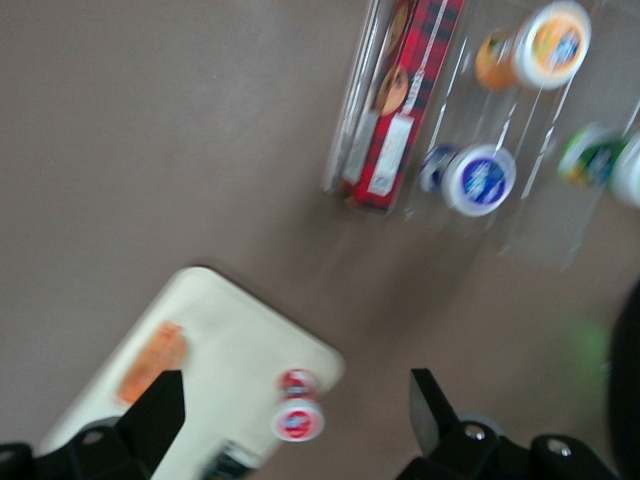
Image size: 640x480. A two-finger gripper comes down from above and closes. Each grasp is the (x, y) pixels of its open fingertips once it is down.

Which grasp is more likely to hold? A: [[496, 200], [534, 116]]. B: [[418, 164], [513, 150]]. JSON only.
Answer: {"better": "B", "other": "slips"}

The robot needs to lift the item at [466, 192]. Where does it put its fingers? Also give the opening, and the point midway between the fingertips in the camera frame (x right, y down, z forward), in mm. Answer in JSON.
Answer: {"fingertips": [[451, 218], [482, 133]], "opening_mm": 80, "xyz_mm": [129, -58, 350]}

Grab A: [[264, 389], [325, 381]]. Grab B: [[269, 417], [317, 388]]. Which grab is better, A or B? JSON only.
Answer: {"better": "B", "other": "slips"}

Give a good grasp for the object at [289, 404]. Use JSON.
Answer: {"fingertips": [[266, 410], [326, 404]]}

